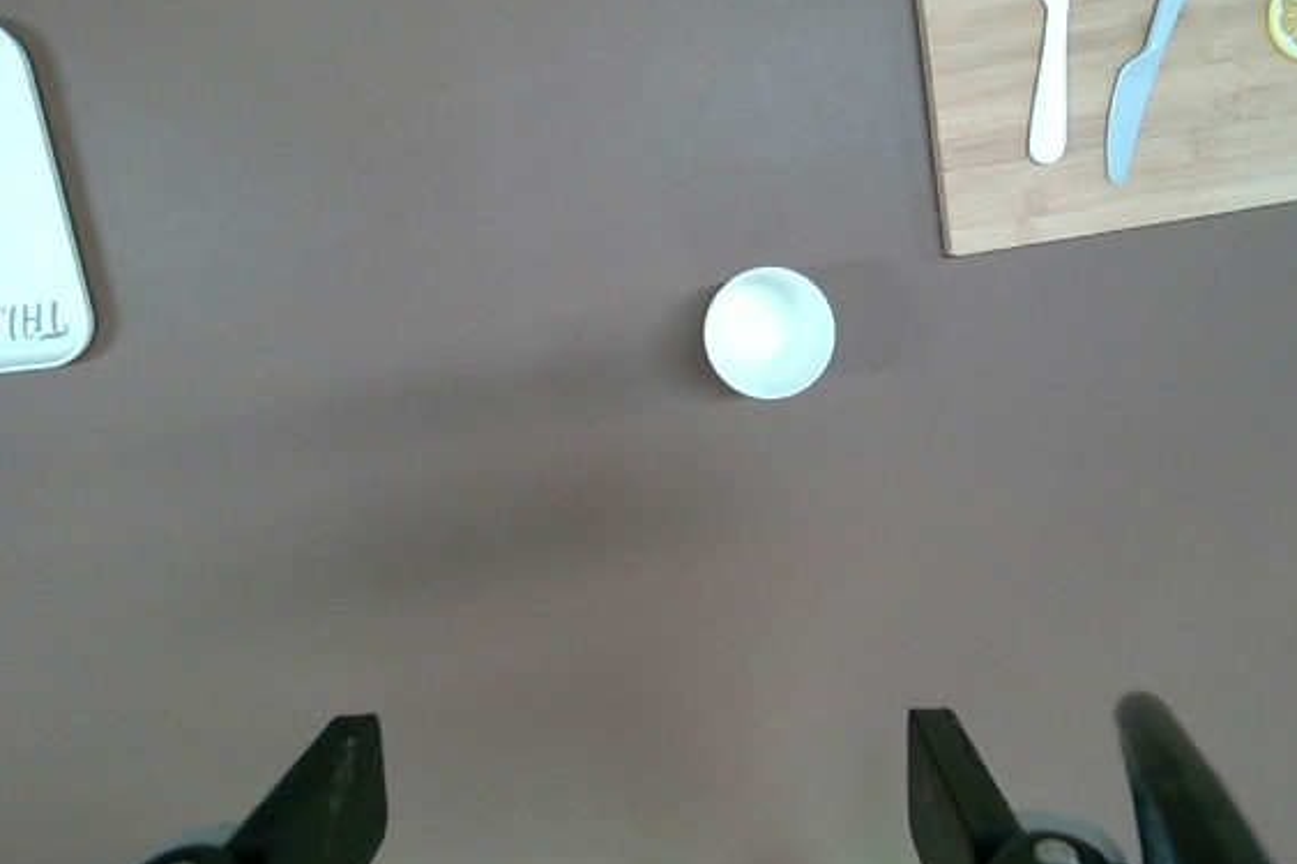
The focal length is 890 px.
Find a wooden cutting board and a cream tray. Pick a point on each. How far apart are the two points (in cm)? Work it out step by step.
Wooden cutting board: at (1000, 120), depth ~ 55.8 cm
Cream tray: at (12, 215), depth ~ 57.3 cm
Difference across the image ~ 63.8 cm
Depth difference = 57.3 - 55.8 = 1.5 cm
Total distance = sqrt(difference across the image**2 + depth difference**2) = sqrt(63.8**2 + 1.5**2) = 63.8 cm
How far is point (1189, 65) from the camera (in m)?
0.55
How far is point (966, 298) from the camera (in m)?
0.60
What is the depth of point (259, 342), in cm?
59.5
